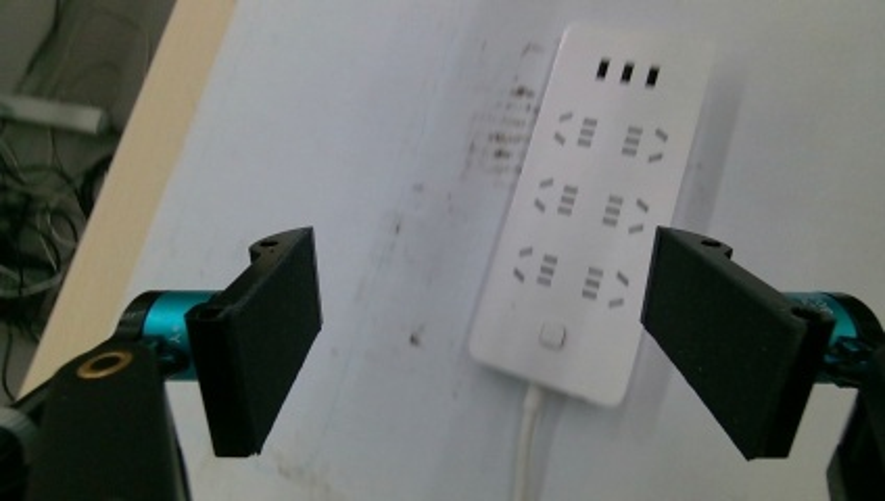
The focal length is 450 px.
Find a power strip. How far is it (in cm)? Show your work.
Position in the image: (558, 328)
Endpoints: (542, 383), (638, 33)
Span in the image = √((638 − 542)² + (383 − 33)²) = 363 px
Real span ≈ 21.0 cm
Distance from the camera = focal length × real span ÷ span in the image = 450 × 21.0 ÷ 363 = 26.0 cm
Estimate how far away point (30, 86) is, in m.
1.368
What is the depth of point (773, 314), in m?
0.072
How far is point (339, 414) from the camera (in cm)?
29.8
